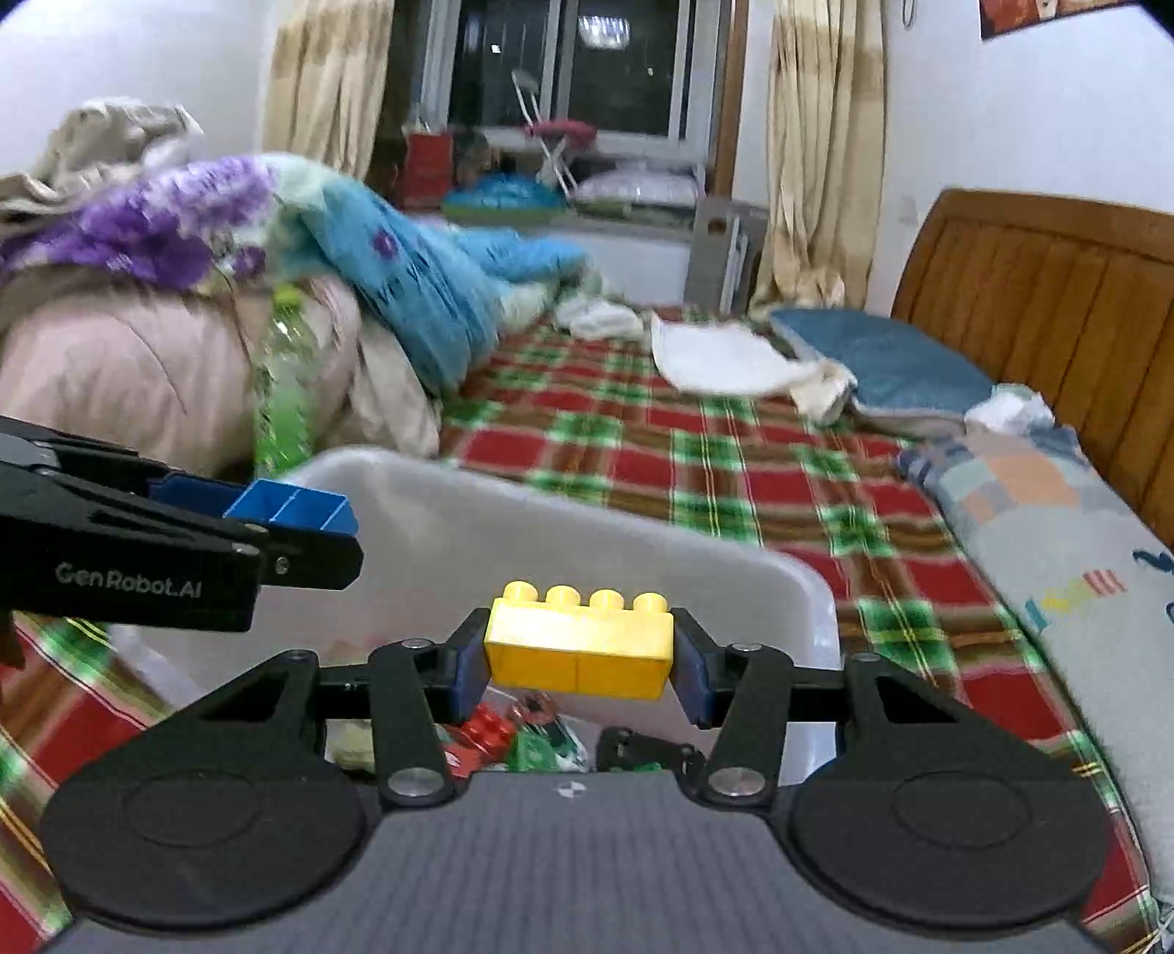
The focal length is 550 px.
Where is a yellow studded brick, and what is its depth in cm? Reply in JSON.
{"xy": [580, 646], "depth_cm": 12.1}
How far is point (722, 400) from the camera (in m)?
0.833
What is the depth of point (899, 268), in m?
1.498
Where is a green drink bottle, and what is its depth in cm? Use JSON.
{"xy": [282, 389], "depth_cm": 42.5}
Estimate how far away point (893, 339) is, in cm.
93.6
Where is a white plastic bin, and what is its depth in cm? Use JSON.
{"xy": [513, 528], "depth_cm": 27.1}
